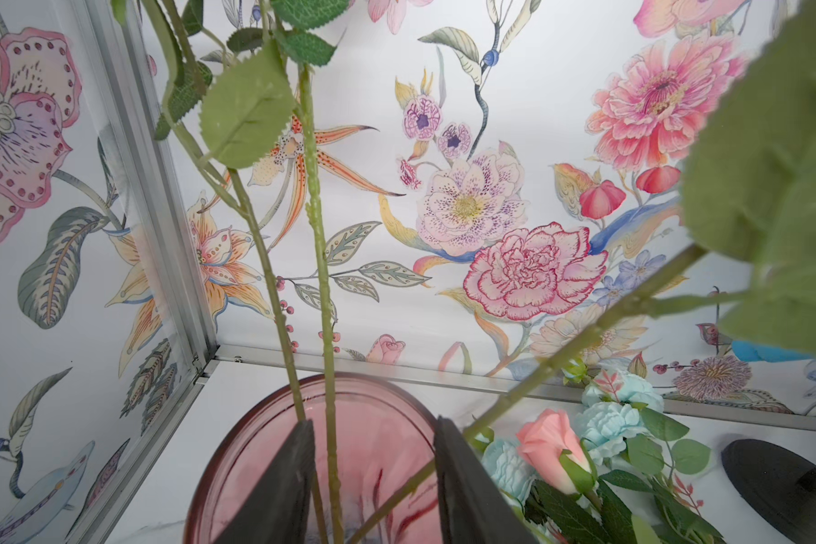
### How far must I push the gripper forward so the fingertips line up with the wallpaper at (66, 368), in mm?
150 mm.

